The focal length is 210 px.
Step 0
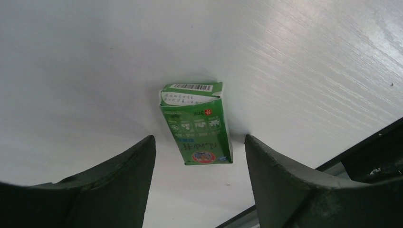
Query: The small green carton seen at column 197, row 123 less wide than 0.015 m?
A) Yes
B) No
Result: B
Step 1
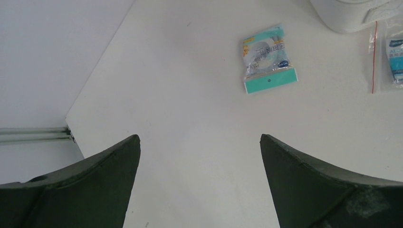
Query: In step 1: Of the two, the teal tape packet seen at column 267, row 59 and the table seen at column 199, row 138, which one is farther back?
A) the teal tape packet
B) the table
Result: B
